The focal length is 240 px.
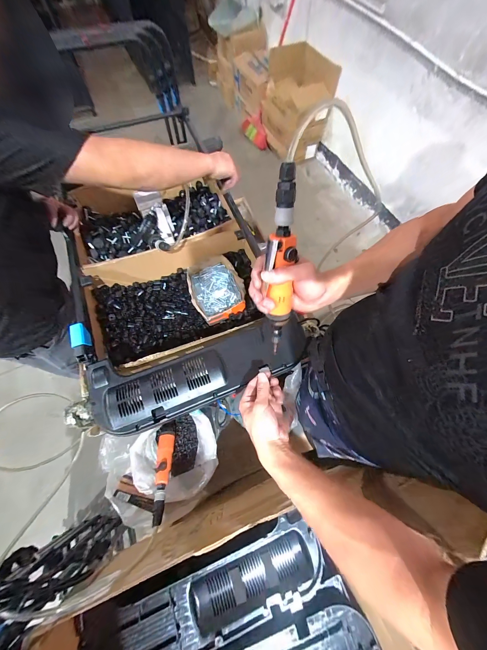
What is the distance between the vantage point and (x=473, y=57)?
43.71 inches

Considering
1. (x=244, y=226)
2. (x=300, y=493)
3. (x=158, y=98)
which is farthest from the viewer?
(x=158, y=98)

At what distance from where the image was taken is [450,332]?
0.629 feet

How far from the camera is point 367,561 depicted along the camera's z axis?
0.263 meters

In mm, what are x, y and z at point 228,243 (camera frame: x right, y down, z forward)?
(-49, -262, 777)

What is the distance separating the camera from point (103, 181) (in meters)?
0.445

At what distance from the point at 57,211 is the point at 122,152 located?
1.043 feet

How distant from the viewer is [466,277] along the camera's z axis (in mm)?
202

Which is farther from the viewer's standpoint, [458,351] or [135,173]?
[135,173]

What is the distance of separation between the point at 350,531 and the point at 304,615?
35.8 cm

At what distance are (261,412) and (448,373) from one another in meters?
0.279

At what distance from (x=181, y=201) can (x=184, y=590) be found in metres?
1.095

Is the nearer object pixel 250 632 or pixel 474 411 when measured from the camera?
pixel 474 411

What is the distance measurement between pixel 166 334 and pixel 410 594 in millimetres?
689

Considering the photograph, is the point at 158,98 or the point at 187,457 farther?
the point at 158,98

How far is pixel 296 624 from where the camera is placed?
0.455 meters

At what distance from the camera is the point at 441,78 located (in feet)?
4.367

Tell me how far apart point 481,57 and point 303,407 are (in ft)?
5.836

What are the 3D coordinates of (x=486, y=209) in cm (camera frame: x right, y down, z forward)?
(20.8, -9.9, 20.6)

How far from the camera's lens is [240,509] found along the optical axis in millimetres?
502

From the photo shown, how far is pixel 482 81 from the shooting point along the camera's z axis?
1123mm

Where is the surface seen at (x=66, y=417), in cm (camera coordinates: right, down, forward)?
(-38.1, 20.0, 51.8)

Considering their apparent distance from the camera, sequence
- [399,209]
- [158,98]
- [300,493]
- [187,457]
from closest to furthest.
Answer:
[300,493]
[187,457]
[158,98]
[399,209]
